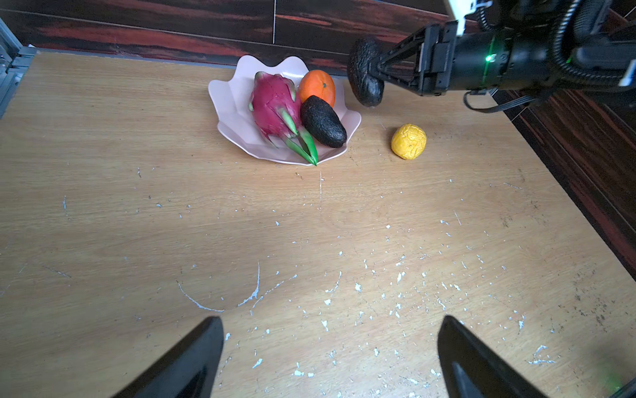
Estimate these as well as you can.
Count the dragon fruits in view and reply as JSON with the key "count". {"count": 1}
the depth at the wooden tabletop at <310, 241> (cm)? 34.0
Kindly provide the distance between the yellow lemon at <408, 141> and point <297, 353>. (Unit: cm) 38.3
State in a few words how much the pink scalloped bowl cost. Can't tell its price from a photo.
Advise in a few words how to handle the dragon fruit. Grip its body gently, avoiding the leafy tips.
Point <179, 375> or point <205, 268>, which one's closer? point <179, 375>
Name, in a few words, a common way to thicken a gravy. Whisk in a cornstarch slurry.
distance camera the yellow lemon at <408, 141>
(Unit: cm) 43.7
